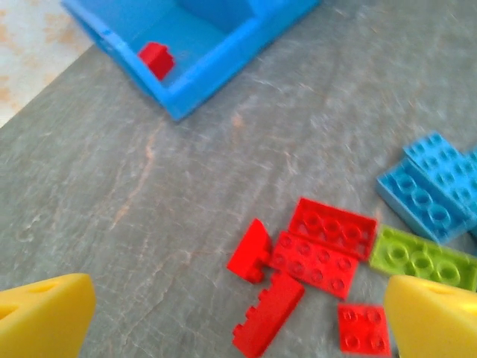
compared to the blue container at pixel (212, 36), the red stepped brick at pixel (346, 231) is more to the right in this shot.
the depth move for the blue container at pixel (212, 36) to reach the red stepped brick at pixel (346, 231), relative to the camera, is closer
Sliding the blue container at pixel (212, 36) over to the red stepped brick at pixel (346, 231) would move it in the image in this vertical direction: down.
